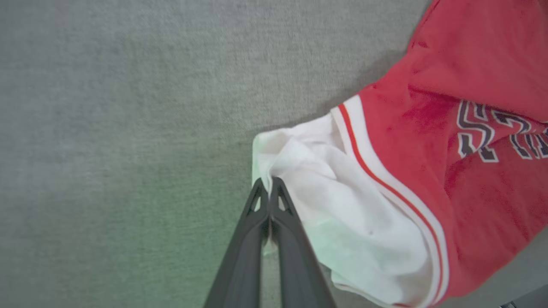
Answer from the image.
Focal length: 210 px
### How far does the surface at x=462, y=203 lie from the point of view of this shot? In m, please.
0.149 m.

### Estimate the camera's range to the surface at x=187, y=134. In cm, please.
13.3 cm.

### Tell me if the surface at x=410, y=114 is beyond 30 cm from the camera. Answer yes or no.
No.

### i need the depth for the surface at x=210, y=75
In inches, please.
5.5 in.

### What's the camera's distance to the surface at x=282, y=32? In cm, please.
14.9 cm.

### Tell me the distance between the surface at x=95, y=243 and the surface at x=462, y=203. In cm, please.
25.1 cm.

